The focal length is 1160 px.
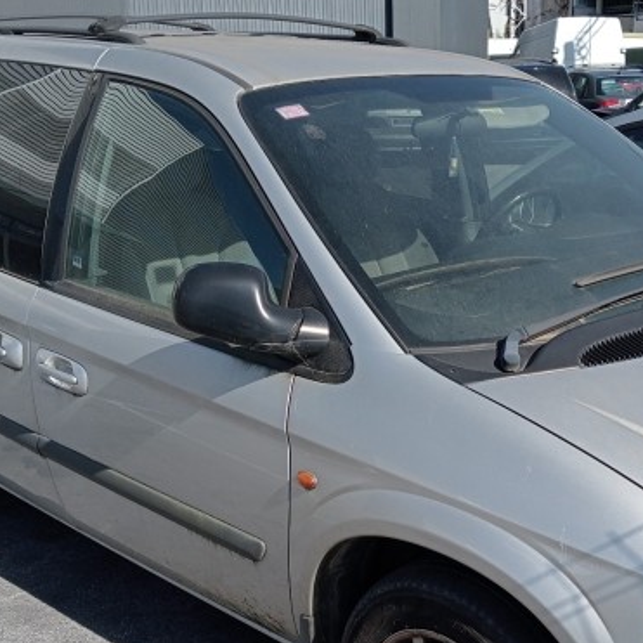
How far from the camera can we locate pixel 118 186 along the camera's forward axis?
11.7ft

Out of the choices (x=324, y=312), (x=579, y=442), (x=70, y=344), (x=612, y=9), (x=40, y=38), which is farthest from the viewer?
(x=612, y=9)

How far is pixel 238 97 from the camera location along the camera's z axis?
3283mm

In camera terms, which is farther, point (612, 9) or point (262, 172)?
point (612, 9)

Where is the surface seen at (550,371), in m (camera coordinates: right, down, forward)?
(0.53, 0.11, 2.66)

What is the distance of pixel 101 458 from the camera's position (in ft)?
11.5

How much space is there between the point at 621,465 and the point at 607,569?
0.23 m

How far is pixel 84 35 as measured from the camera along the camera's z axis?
4.06 metres

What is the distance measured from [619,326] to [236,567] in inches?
47.7

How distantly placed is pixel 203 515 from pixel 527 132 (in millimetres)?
1576

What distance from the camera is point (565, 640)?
232cm

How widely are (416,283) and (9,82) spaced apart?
6.23 feet

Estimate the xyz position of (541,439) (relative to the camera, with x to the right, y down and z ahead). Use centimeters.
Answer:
(47, 25, 245)

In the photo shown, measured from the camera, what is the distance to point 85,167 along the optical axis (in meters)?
3.66

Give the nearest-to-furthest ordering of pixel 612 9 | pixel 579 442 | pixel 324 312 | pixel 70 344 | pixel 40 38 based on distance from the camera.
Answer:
pixel 579 442 < pixel 324 312 < pixel 70 344 < pixel 40 38 < pixel 612 9

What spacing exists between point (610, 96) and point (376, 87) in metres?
16.6

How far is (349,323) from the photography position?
111 inches

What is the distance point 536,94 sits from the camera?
3.97m

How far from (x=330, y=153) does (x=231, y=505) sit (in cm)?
98

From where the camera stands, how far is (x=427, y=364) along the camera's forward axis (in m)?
2.70

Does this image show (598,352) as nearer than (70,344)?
Yes

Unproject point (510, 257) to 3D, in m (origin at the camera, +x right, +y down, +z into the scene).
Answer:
(0.50, -0.17, 3.09)

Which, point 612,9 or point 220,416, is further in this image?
point 612,9
